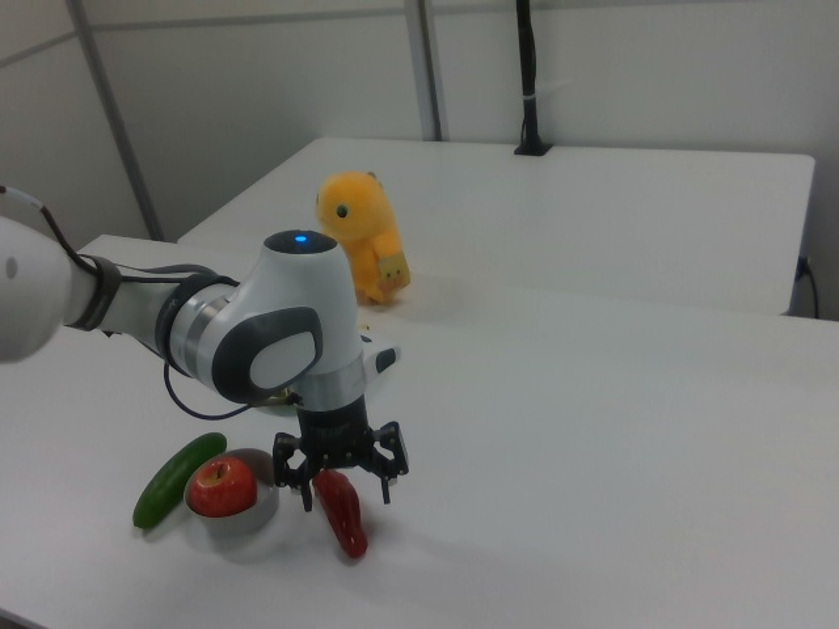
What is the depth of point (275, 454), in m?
0.880
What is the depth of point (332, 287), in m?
0.752
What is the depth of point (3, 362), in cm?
56.0
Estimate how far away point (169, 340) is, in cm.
73.9
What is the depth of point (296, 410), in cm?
84.2
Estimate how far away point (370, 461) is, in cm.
88.9
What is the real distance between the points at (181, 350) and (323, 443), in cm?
19.4
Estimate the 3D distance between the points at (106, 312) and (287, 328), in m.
0.164
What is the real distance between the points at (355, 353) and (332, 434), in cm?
9.4
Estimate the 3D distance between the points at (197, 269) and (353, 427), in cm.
23.0
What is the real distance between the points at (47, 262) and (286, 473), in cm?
41.7
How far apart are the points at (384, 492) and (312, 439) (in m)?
0.125
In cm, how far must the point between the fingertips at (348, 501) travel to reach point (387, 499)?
4.9
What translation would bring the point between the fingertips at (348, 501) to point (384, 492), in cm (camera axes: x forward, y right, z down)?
-2.0, 4.4, -1.5
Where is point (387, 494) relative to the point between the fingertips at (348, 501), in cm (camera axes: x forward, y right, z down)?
-1.8, 4.7, -1.2
